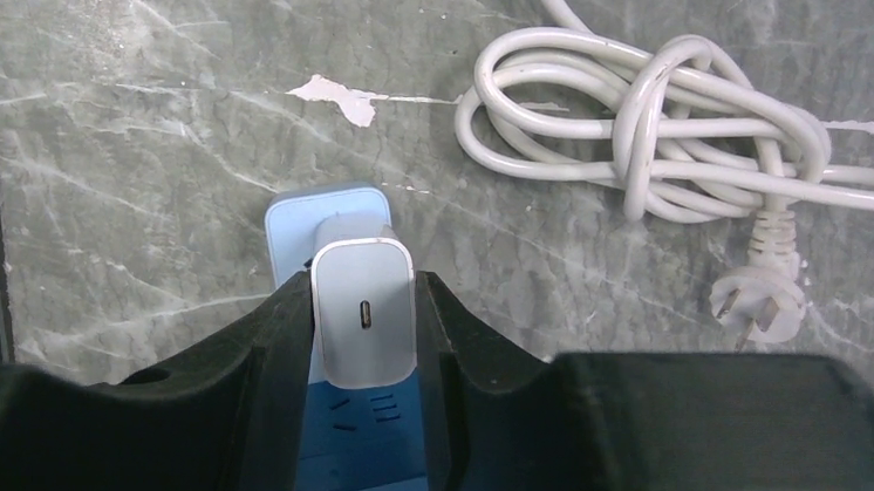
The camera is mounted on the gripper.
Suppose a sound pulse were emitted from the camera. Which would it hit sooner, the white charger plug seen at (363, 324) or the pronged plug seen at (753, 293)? the white charger plug
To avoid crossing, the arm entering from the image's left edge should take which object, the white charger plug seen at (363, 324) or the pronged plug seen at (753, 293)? the white charger plug
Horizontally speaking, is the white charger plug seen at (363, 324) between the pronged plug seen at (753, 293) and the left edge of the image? yes
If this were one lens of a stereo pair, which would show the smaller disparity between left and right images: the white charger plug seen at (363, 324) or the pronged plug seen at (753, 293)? the pronged plug
